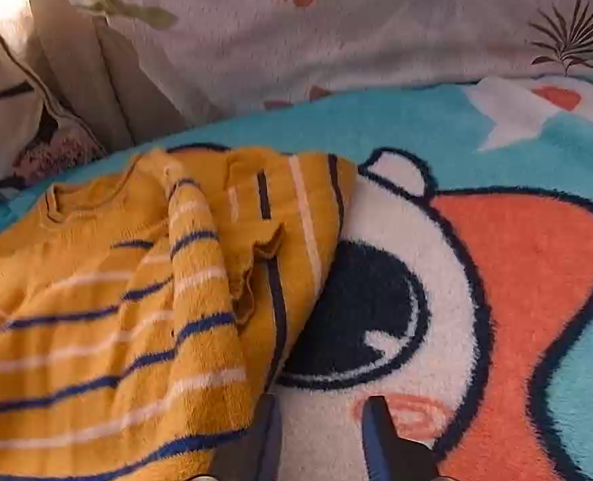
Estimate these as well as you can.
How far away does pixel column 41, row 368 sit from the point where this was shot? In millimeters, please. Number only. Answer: 165
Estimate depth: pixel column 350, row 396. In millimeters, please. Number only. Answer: 159
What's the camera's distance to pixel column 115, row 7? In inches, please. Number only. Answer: 11.3
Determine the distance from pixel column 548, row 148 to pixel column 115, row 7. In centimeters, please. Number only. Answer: 34.2
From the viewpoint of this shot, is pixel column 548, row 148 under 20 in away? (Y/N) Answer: Y.
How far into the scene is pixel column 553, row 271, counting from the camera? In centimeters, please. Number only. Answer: 16.8
